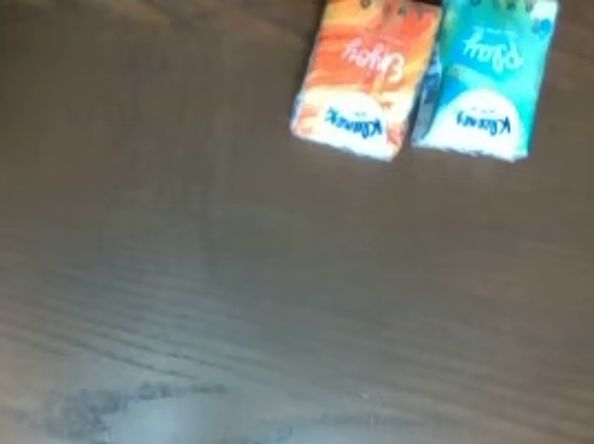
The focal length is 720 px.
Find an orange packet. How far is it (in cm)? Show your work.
Position in the image: (376, 38)
Edges: (312, 55), (418, 88)
Apparent size = √((418 - 312)² + (88 - 55)²) = 111 px
Actual size ≈ 5.1 cm
Distance = focal length · actual size / apparent size = 720 · 5.1 / 111 = 33.1 cm
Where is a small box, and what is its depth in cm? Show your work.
Position in the image: (497, 23)
Edges: (432, 62), (540, 84)
Apparent size = √((540 - 432)² + (84 - 62)²) = 110 px
Actual size ≈ 5.0 cm
Distance = focal length · actual size / apparent size = 720 · 5.0 / 110 = 32.7 cm
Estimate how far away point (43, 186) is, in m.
0.38
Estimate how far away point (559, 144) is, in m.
0.36
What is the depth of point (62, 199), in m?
0.38
